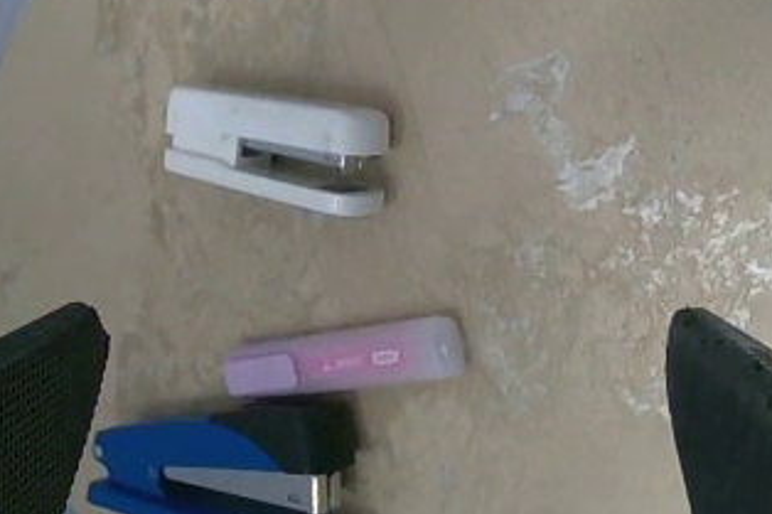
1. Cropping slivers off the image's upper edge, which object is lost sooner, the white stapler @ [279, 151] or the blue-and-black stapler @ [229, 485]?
the white stapler
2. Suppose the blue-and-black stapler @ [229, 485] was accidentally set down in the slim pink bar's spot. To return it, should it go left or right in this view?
left
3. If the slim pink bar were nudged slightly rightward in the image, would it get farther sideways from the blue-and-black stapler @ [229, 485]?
yes
